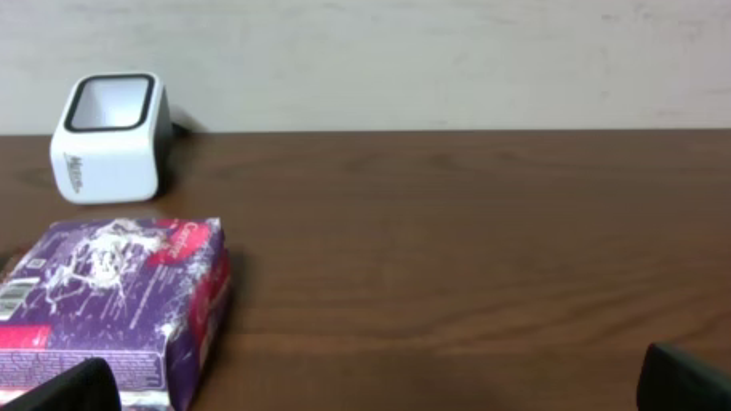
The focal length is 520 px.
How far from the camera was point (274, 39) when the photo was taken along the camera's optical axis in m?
0.562

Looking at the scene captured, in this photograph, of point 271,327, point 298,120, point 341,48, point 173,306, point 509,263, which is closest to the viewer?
point 173,306

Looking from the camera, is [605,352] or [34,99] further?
[34,99]

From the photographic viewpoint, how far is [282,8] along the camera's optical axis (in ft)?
1.796

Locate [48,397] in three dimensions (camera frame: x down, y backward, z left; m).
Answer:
(0.029, -0.077, 0.048)

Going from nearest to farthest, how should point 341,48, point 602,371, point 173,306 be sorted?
point 173,306 < point 602,371 < point 341,48

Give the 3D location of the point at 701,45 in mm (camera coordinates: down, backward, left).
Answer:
(-179, -577, -376)

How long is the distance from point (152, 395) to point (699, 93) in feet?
2.122

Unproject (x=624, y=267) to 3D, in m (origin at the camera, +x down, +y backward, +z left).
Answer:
(0.047, -0.391, -0.197)

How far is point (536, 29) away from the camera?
22.19 inches

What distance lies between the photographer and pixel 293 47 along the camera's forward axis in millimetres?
567

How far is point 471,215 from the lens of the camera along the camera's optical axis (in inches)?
17.92

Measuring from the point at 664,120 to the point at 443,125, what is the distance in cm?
26.6

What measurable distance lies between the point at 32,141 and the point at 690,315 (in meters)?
0.670

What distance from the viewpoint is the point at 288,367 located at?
1.013 ft

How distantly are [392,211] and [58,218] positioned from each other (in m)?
0.293

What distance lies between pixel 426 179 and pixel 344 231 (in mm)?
119

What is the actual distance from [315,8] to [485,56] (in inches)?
7.57

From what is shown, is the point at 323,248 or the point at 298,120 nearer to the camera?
the point at 323,248

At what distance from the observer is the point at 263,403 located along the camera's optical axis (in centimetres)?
28.6

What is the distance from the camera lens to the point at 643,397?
9.4 centimetres

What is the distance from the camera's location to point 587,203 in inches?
18.56

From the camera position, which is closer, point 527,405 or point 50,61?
point 527,405
